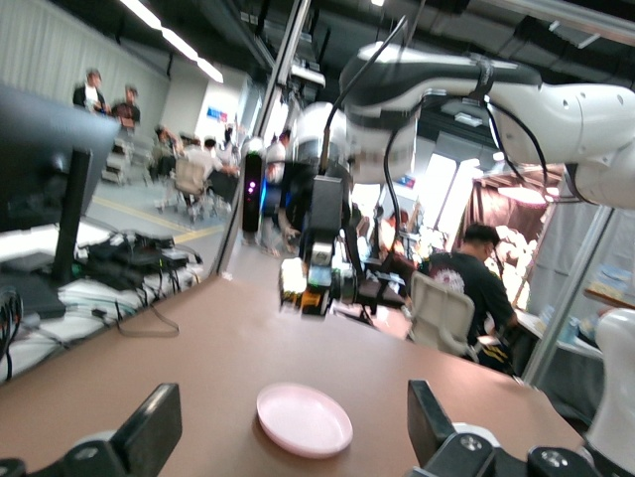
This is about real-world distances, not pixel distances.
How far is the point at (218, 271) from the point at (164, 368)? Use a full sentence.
The distance from the point at (218, 271) to the point at (164, 368) is 68.5 centimeters.
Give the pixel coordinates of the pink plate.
(304, 419)
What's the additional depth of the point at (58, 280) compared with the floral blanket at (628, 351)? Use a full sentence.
I can't find the floral blanket in this picture.
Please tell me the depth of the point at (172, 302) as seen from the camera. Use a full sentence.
The distance between the camera and the point at (172, 302) comes out to 106.3 centimeters.
